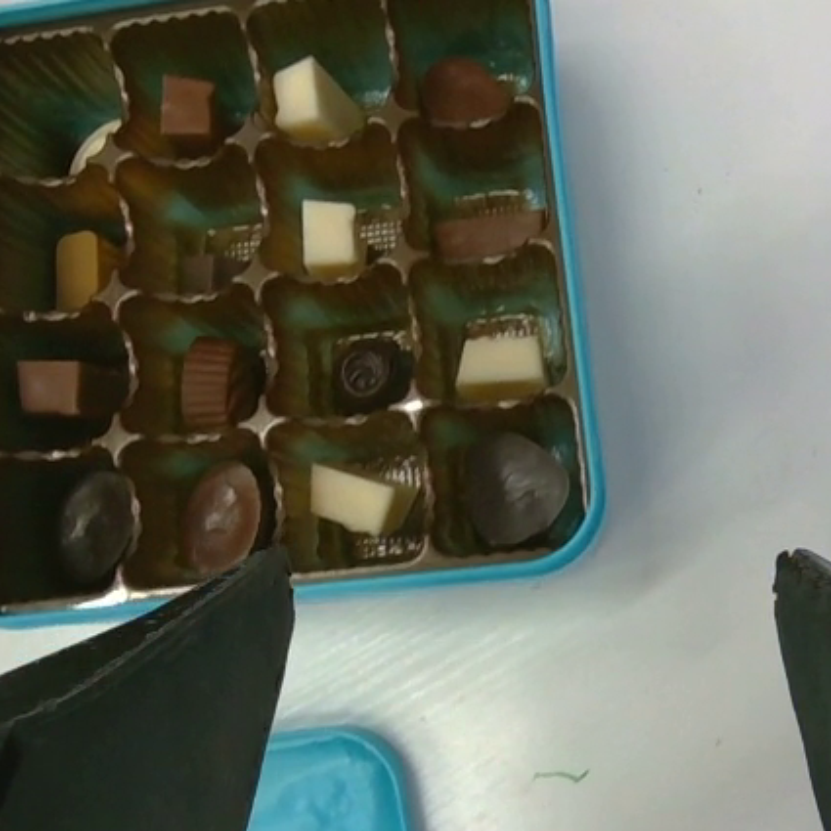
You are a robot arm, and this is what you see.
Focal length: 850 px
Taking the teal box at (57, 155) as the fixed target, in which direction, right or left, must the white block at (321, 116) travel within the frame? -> Left
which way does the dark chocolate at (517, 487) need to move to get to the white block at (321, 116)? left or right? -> Left
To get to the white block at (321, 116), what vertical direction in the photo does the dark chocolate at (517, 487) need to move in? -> Up
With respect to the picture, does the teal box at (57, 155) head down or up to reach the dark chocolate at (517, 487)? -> Down
